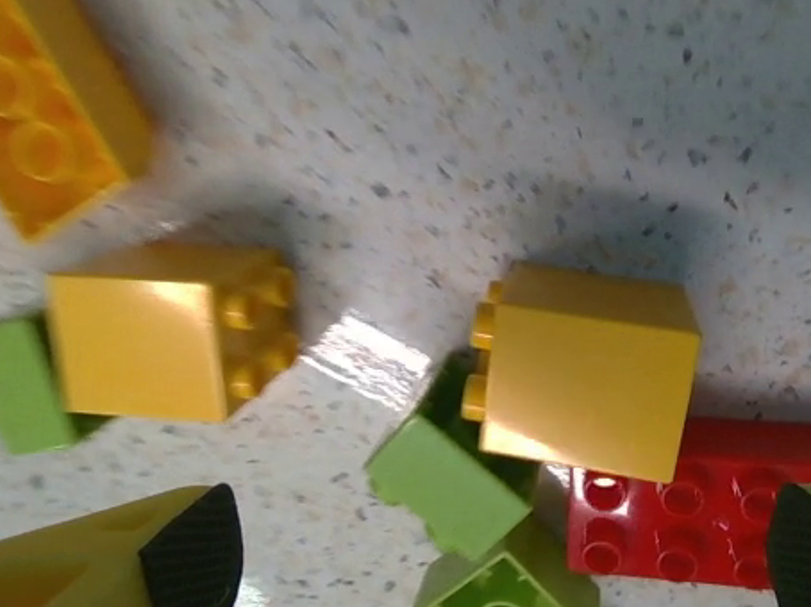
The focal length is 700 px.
Input: Copying the photo's arrangement of the yellow brick seen at (172, 332) and the green brick seen at (468, 495) onto a shelf, which side would the yellow brick seen at (172, 332) occupy, left or right?
Output: Left
Input: When swapping the green brick seen at (468, 495) and the yellow brick seen at (172, 332), which object travels toward the left of the frame: the green brick seen at (468, 495) or the yellow brick seen at (172, 332)?
Output: The green brick
Input: If the photo were a map with north at the top, would the yellow brick seen at (172, 332) be south of the green brick seen at (468, 495)?
Output: No
